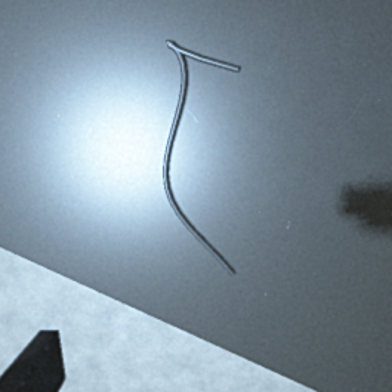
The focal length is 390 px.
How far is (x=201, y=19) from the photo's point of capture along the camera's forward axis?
0.360 m

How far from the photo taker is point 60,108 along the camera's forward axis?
382 millimetres

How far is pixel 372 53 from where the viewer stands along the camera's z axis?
355 mm

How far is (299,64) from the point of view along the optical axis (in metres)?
0.360

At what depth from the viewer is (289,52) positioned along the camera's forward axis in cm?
35.9

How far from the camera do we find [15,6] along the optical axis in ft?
1.213

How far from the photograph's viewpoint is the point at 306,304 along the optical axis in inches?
15.66

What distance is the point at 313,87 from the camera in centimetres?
36.3

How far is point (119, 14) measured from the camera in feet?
1.195
